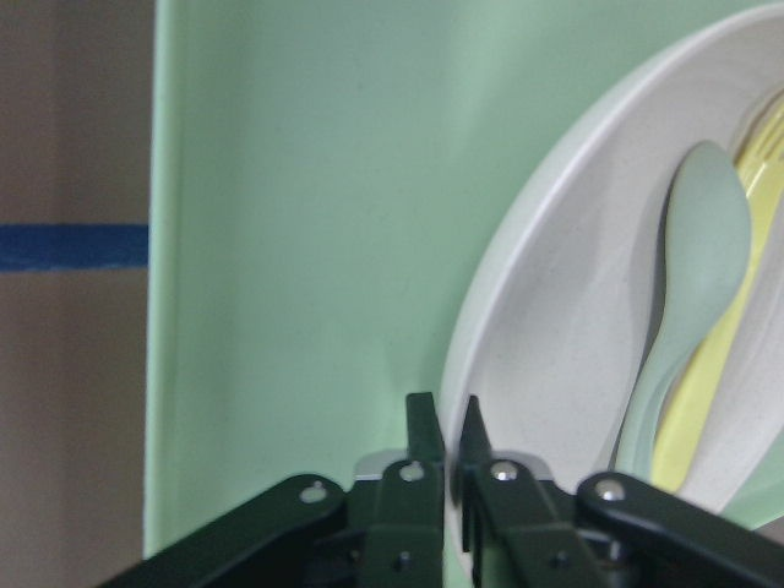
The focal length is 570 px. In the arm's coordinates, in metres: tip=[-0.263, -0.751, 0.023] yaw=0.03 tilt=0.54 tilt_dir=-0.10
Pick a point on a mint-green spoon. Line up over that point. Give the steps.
Mint-green spoon: pixel (708, 221)
Going straight down, the gripper lands at: (401, 398)
Offset right in the picture ≈ 0.099 m
Offset up in the picture ≈ 0.050 m
Picture right, in the arm's axes = (cos(yaw), sin(yaw)) = (cos(0.03), sin(0.03)) = (1.000, 0.030)
Picture up, in the arm's axes = (-sin(yaw), cos(yaw)) = (-0.030, 1.000)
Move = offset right × picture right + offset up × picture up = 0.099 × (1.000, 0.030) + 0.050 × (-0.030, 1.000) = (0.098, 0.053) m
New position = tip + move = (-0.263, -0.751) + (0.098, 0.053) = (-0.165, -0.698) m
Distance to move = √(0.098² + 0.053²) = 0.111 m
Already lined up (within 0.02 m)? 0.111 ≥ 0.02, so no
